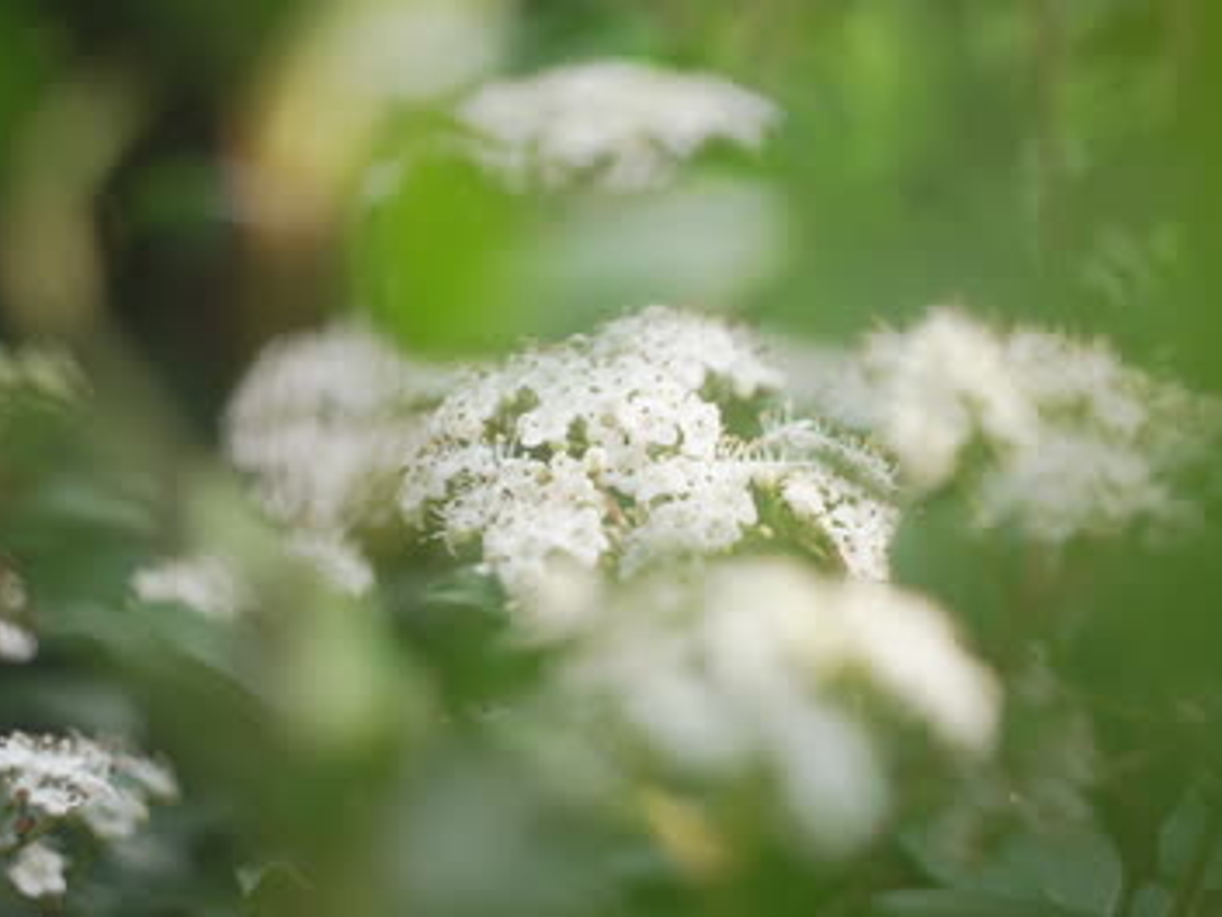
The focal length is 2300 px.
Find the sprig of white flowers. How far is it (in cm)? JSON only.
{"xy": [630, 456], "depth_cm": 39.0}
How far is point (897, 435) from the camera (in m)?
0.408
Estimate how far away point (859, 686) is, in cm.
34.9
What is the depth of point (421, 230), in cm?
38.8
